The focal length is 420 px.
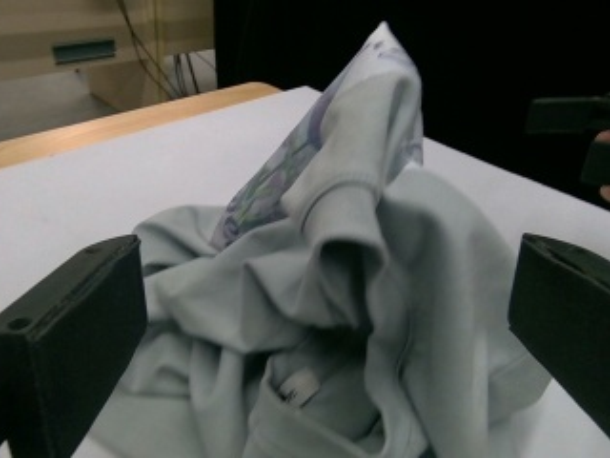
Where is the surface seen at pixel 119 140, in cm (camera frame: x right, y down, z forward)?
(-20.6, -9.8, 44.8)

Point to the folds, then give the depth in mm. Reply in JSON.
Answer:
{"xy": [338, 287], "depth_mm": 152}

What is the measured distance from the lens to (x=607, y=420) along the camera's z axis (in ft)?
0.24

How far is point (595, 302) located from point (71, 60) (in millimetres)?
1561

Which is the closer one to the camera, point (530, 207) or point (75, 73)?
point (530, 207)

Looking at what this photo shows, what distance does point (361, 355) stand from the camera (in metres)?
0.21

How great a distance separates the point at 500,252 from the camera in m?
0.16

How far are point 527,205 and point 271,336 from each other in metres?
0.37

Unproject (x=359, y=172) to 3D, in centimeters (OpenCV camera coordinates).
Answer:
(1.7, -1.7, 13.0)

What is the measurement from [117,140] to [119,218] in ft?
0.48

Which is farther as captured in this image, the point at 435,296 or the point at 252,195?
the point at 252,195

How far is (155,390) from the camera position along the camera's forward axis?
0.22 metres

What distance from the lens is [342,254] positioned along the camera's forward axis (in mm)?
143

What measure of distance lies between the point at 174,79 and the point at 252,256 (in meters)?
1.52

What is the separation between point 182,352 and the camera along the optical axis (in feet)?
0.75

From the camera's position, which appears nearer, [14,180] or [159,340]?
[159,340]

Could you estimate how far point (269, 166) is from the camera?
0.25 meters

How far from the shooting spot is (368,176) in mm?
129
